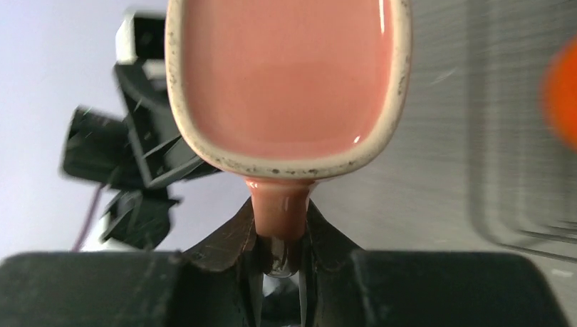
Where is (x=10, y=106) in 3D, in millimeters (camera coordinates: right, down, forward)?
(-522, -106, 571)

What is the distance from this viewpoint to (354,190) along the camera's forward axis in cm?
49.7

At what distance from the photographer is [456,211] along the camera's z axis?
0.350m

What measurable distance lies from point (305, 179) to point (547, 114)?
315 mm

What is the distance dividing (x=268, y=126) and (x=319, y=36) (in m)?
0.027

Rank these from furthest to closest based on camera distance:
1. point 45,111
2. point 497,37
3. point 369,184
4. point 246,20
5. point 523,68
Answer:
point 45,111 > point 369,184 > point 497,37 > point 523,68 > point 246,20

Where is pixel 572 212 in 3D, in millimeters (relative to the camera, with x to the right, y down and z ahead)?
(244, 42, 263)

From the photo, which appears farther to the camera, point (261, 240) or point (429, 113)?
point (429, 113)

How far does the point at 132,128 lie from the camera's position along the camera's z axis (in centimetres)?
23.9

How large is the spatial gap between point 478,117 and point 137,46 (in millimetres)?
356

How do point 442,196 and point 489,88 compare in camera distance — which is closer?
point 489,88

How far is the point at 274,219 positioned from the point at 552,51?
1.111 ft

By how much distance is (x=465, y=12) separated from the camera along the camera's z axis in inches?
14.40

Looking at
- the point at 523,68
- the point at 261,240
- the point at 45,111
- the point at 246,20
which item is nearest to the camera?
the point at 246,20

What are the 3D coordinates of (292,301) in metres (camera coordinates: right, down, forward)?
(0.007, 0.261, 0.579)

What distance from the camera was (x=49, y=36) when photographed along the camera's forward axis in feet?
1.921

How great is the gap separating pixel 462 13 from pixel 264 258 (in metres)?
0.401

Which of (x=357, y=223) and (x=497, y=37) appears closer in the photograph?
(x=497, y=37)

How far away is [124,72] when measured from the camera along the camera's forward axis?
23.9 centimetres

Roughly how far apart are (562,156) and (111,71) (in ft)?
2.442

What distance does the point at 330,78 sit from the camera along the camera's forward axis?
0.081 metres

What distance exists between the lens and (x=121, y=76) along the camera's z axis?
0.780ft

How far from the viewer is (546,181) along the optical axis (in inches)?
11.05
